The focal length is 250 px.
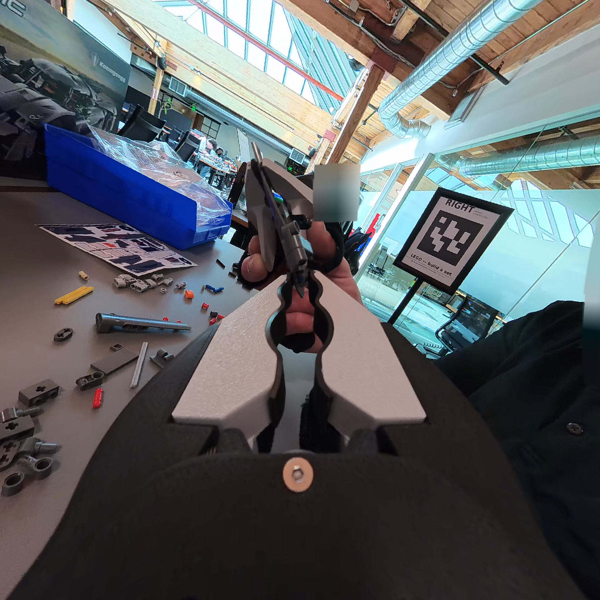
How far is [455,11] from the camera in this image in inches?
109.95

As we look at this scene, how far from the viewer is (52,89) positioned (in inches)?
16.44

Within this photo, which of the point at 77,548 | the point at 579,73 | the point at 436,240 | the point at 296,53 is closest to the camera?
the point at 77,548

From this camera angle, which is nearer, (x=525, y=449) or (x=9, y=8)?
(x=525, y=449)

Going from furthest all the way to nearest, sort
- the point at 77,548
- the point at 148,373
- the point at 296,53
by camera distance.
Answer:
1. the point at 296,53
2. the point at 148,373
3. the point at 77,548

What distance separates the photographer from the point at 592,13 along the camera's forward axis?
205.1cm

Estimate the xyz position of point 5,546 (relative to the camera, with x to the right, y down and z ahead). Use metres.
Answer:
(-0.132, 0.110, 0.113)

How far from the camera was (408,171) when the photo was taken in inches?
191.49

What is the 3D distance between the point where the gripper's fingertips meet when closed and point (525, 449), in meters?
0.332

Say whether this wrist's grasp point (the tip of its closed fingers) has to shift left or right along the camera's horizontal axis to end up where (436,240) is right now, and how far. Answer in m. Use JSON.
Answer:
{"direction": "right", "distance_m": 0.496}

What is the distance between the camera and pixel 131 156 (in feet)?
1.682

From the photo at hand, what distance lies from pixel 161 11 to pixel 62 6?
6578 millimetres

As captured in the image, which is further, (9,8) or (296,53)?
(296,53)

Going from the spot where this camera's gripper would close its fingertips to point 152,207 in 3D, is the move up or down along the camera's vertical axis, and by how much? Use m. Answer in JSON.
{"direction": "up", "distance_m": 0.155}

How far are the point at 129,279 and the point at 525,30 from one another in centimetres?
442.6

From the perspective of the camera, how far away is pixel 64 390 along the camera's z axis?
0.590 ft

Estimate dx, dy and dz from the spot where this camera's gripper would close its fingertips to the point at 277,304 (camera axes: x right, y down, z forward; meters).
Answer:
(-0.010, 0.017, -0.046)

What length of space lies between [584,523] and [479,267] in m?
2.409

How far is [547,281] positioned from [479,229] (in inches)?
52.33

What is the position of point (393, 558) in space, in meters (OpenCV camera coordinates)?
(0.015, 0.040, 0.039)

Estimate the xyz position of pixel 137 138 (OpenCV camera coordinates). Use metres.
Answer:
(-1.287, -1.282, 2.000)

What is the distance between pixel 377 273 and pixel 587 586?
4.676m

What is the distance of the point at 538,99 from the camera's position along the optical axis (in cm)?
229.1

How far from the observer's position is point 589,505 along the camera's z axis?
0.219 m

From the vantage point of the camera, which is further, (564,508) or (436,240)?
(436,240)

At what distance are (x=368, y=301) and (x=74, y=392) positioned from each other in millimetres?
4456

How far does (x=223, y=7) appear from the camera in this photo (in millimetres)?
4520
